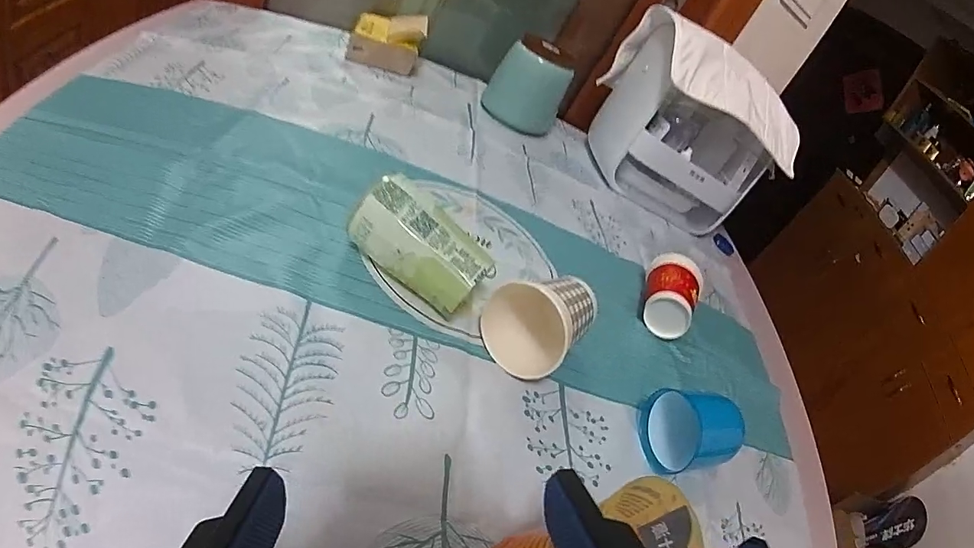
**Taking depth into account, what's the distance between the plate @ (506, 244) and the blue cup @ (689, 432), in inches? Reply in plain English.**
The straight-line distance between the plate @ (506, 244) and the blue cup @ (689, 432) is 12.7 inches.

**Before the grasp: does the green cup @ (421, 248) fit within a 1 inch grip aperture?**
No

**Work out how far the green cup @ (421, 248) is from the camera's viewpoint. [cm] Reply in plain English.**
The green cup @ (421, 248) has a depth from the camera of 42.4 centimeters.

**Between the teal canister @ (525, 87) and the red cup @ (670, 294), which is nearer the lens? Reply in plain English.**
The nearer to the camera, of the red cup @ (670, 294) and the teal canister @ (525, 87), is the red cup.

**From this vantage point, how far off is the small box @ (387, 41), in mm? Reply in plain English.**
The distance from the camera to the small box @ (387, 41) is 749 millimeters.

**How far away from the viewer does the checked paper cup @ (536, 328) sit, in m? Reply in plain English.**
The distance between the lens and the checked paper cup @ (536, 328) is 0.432 meters.

